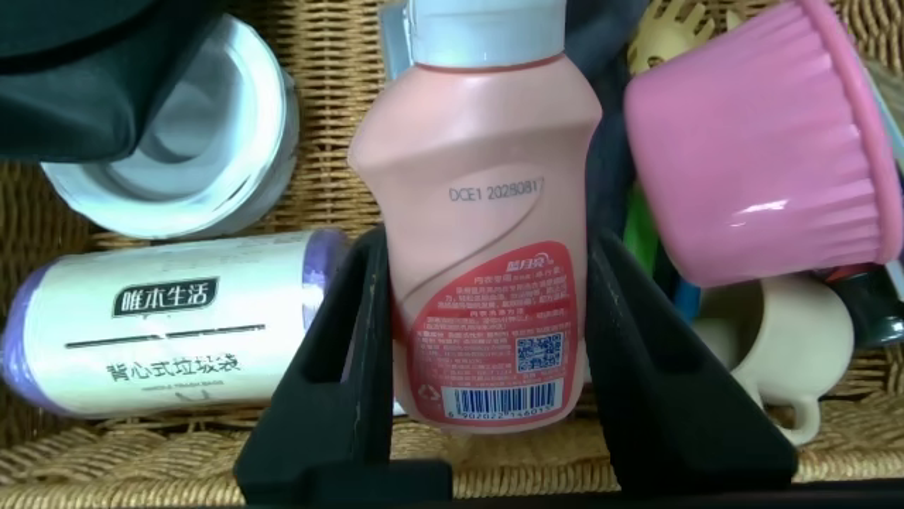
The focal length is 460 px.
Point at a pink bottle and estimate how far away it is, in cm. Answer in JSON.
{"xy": [469, 150], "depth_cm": 8.3}
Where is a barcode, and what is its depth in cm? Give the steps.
Pixel: (516, 402)
Edges: (444, 405), (561, 397)
Apparent span = √((561 − 444)² + (405 − 397)²) = 117 px
Real span ≈ 2.6 cm
Distance from the camera = focal length × real span ÷ apparent span = 460 × 2.6 ÷ 117 = 10.2 cm
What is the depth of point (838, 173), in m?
0.118
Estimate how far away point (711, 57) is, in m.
0.135
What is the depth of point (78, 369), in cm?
15.3
